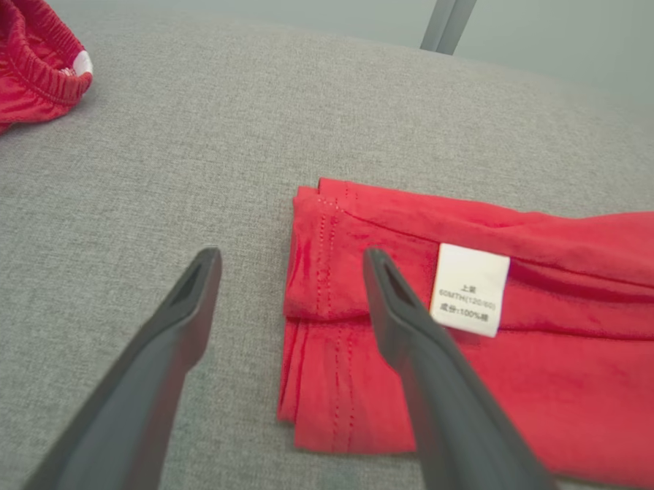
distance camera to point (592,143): 28.7 centimetres.
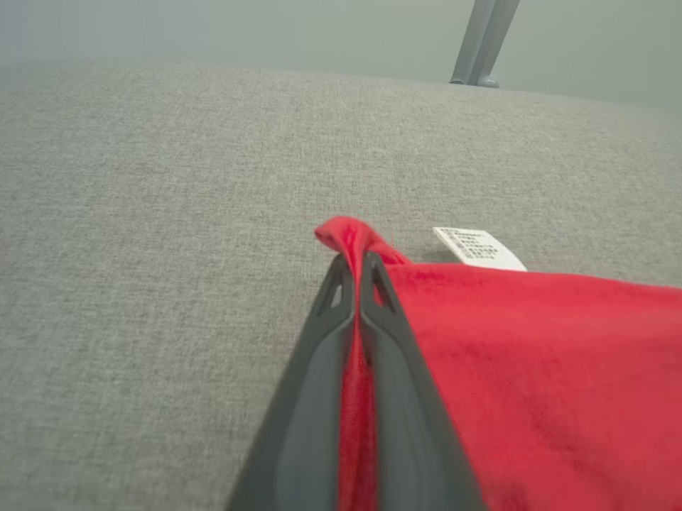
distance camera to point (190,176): 17.5 centimetres.
